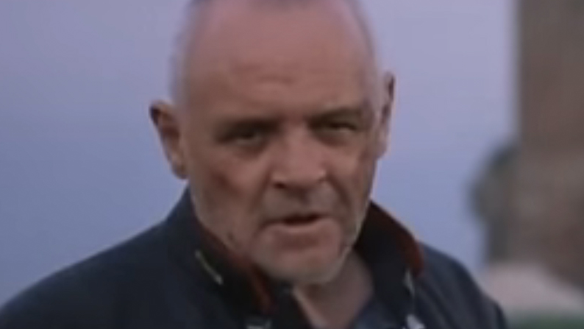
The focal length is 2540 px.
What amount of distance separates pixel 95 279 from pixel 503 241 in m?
21.3

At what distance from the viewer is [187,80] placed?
1445 millimetres

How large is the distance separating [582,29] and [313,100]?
1983 cm

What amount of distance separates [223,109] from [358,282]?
179 mm

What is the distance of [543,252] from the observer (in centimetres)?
2128

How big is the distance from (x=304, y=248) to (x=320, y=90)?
0.30 ft

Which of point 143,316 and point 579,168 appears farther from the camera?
point 579,168

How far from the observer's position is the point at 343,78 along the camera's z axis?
144cm

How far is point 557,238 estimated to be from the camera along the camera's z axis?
2146 cm

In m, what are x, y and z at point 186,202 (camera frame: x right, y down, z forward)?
(-0.06, 0.02, 1.54)

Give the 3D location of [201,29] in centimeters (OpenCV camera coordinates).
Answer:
(-5, -8, 144)

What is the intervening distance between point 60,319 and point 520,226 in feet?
67.2

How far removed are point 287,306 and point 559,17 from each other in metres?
19.9

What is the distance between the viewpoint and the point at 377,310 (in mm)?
1546

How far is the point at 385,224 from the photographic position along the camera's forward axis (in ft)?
5.24

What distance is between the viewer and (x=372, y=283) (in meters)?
1.57

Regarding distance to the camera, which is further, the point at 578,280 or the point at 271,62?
the point at 578,280

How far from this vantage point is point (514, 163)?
879 inches

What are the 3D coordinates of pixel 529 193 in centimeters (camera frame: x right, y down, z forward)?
(202, 25, 2159)

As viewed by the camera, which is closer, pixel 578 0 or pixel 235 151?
pixel 235 151

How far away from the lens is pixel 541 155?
70.3 feet
